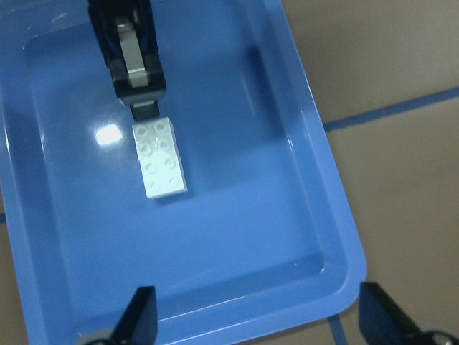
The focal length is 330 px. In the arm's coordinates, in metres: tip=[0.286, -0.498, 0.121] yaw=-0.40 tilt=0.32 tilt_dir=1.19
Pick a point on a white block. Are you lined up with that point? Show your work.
White block: pixel (158, 156)
Where the gripper would land: (246, 271)
Gap right in the picture ≈ -0.072 m
Gap up in the picture ≈ 0.096 m
Picture right, in the arm's axes = (cos(yaw), sin(yaw)) = (cos(-0.40), sin(-0.40)) = (0.921, -0.389)
Picture up, in the arm's axes = (-sin(yaw), cos(yaw)) = (0.389, 0.921)
Move = gap right · picture right + gap up · picture up = -0.072 · (0.921, -0.389) + 0.096 · (0.389, 0.921) = (-0.029, 0.116) m
Goal = tip + move = (0.286, -0.498) + (-0.029, 0.116) = (0.257, -0.382) m
Length of the move = √((-0.029)² + 0.116²) = 0.120 m
Lined up (within 0.02 m)? 0.120 ≥ 0.02, so no
